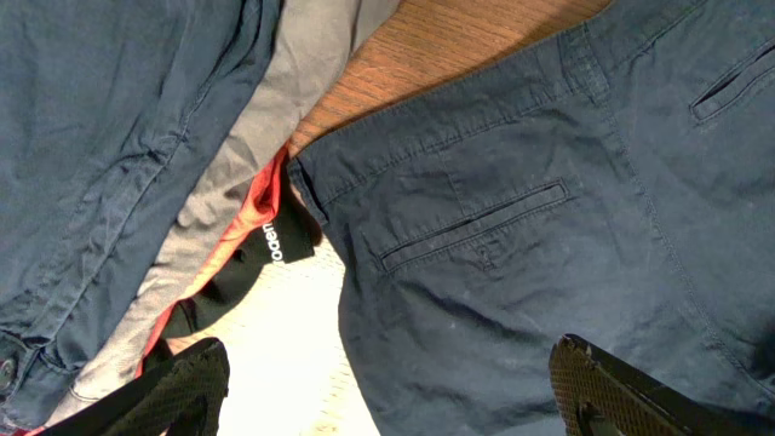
Operator: If the photo were rotated a quarter turn clockwise, would the cloth located at (541,204) end up nearer the top or bottom?
(A) bottom
(B) top
Robot: (A)
Operator: Does moving the cloth located at (541,204) to the image centre require decreasing its x-coordinate?
(A) yes
(B) no
Robot: (A)
